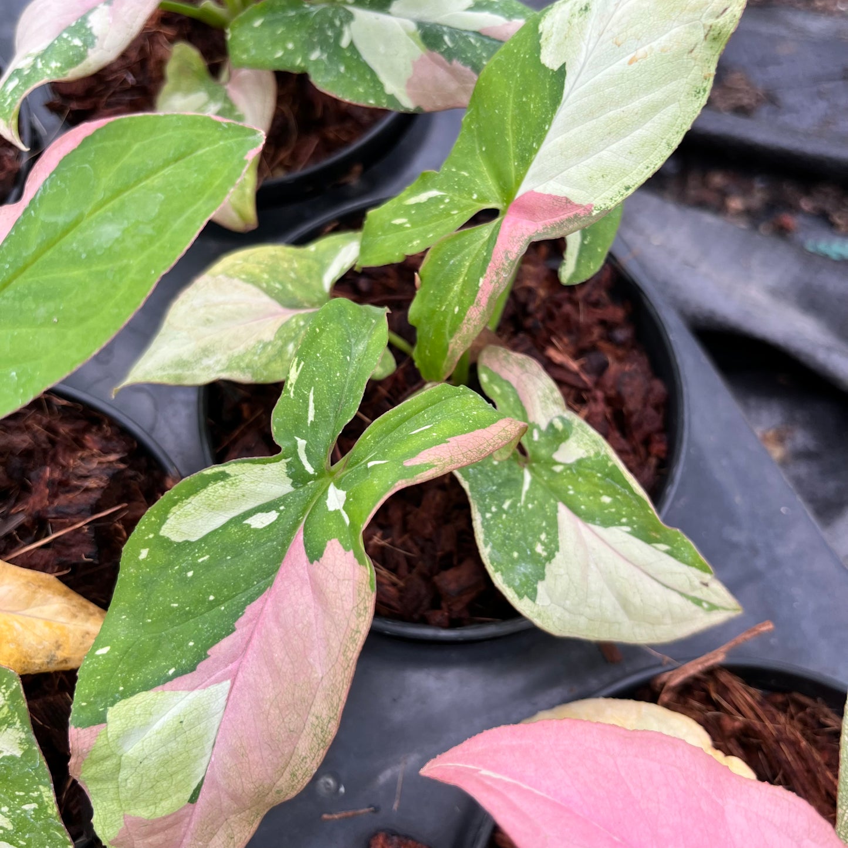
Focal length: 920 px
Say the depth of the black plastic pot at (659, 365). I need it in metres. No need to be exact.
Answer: 0.26
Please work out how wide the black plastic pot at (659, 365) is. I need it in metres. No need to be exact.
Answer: 0.13
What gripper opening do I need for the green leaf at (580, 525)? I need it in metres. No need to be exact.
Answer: 0.04
